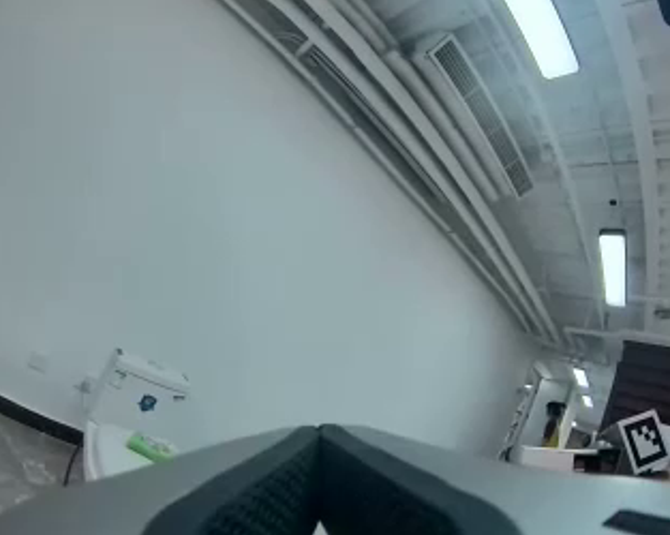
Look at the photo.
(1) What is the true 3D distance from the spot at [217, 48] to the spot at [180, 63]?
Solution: 323 millimeters
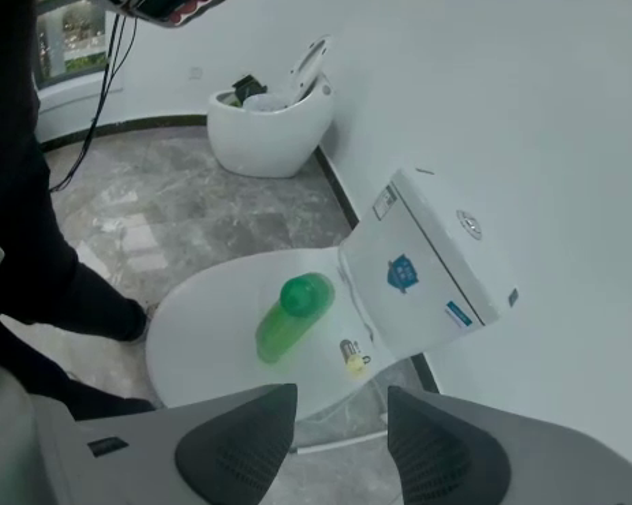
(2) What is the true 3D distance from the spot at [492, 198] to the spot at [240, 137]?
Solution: 1429 millimeters
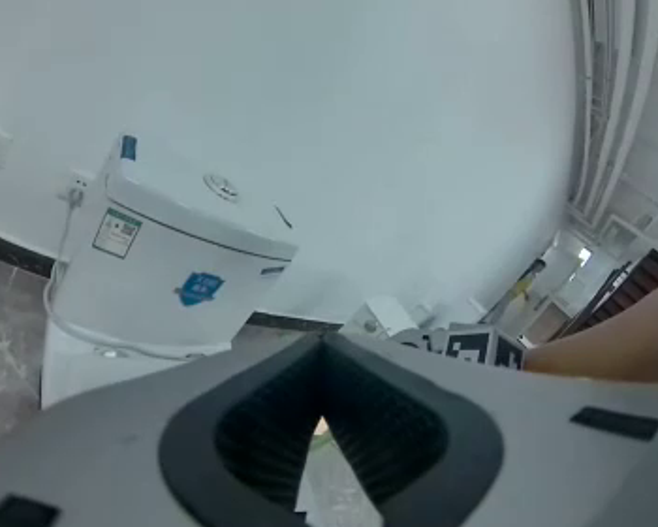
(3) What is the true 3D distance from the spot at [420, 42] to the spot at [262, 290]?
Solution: 1129 millimeters
